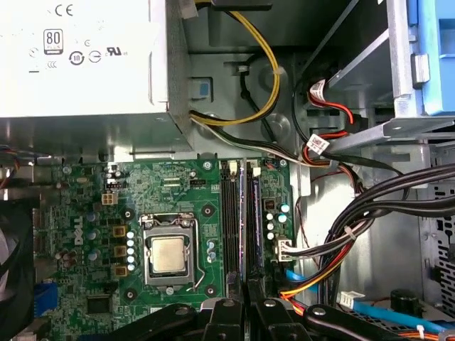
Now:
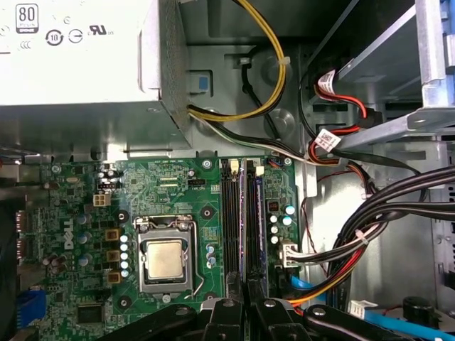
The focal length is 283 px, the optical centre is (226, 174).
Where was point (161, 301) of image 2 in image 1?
[165, 293]
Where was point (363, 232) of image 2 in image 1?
[351, 228]
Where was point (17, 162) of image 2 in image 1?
[30, 163]
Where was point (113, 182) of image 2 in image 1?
[120, 182]
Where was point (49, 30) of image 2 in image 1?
[72, 52]
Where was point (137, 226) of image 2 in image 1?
[142, 223]
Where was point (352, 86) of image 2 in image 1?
[342, 93]
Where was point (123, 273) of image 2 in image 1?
[129, 267]
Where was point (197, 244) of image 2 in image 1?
[198, 240]
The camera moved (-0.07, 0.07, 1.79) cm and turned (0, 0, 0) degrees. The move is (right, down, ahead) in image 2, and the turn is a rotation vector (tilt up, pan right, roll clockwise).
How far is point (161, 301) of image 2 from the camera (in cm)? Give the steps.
In image 1: (165, 293)
Lens distortion: small
Without the rotation = (165, 293) rotated by (0, 0, 0) degrees = (165, 293)
Disparity in y = 293 − 301 = -8 px, too small to triangulate
Estimated depth ≈ 24.5 cm
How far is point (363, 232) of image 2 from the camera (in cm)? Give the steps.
In image 1: (351, 228)
Lens distortion: small
Without the rotation = (351, 228) rotated by (0, 0, 0) degrees = (351, 228)
Disparity in x = 351 − 363 = -12 px
Pixels from centre = 351 − 226 = 125 px
Depth = (focal length × move right − pixels from centre × move ahead) ÷ disparity = (283 × (-0.07) − 125 × 1.79) ÷ (-12) = (-19.81 − 223.75) ÷ (-12) = -243.56 ÷ (-12) = 20.3 cm
